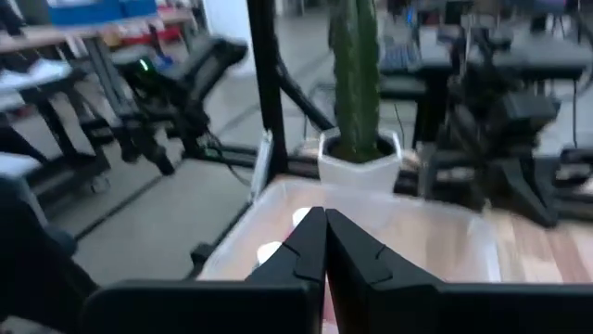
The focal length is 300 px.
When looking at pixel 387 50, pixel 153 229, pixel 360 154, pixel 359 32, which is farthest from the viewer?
pixel 153 229

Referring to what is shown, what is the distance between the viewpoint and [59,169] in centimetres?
209.6

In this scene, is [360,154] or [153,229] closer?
[360,154]

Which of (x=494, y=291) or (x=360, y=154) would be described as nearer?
(x=494, y=291)

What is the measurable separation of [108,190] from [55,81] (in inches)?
31.03

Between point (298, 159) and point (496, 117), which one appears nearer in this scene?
point (496, 117)

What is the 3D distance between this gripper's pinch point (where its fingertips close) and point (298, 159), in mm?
597

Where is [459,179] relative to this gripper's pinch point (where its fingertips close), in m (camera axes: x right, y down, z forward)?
(0.186, -0.005, 0.253)

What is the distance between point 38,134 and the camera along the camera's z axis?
2.487 m

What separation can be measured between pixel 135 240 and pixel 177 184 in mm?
541

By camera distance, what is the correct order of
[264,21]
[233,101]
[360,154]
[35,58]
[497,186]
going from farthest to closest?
[233,101]
[35,58]
[264,21]
[360,154]
[497,186]

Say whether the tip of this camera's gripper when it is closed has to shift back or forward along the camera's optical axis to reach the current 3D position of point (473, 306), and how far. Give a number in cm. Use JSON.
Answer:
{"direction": "back", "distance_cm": 7.4}

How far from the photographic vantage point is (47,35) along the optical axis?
2174 mm

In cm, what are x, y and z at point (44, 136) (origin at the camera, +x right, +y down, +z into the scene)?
(-206.3, -26.0, 243.7)

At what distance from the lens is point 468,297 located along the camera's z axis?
3.4cm

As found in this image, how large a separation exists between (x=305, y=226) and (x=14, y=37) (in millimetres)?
2932

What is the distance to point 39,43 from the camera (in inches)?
81.95

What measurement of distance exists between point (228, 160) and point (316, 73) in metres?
2.602

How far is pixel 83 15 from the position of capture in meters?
2.536

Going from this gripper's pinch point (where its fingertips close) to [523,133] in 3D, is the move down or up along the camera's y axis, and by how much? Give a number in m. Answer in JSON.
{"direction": "up", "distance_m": 0.058}

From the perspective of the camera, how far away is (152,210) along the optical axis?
6.274 feet

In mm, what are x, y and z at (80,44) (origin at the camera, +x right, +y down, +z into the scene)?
(-1808, -1041, 2494)

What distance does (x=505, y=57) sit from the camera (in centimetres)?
35.3

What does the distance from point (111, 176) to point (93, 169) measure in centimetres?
18.6

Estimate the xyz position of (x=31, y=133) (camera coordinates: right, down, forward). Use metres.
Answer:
(-2.258, -0.302, 2.538)

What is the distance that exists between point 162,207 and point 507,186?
6.380 feet

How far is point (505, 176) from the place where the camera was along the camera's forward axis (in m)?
0.322
